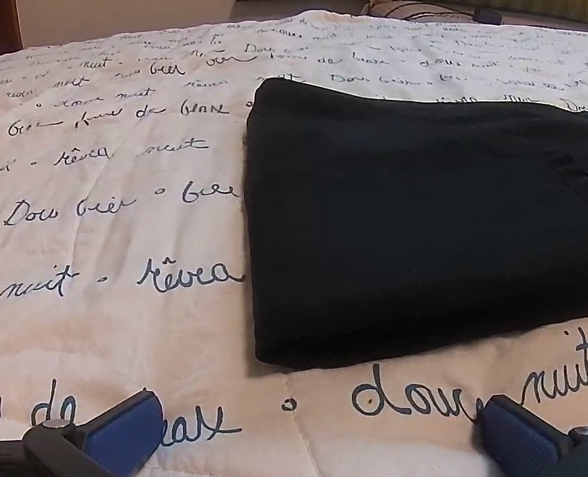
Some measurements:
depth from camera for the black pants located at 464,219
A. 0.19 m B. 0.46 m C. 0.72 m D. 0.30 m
A.
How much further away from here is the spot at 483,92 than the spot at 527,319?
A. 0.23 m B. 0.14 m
A.
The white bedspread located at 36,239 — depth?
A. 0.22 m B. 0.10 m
A.
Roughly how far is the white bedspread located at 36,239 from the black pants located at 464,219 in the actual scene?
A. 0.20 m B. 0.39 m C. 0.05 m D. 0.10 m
A.
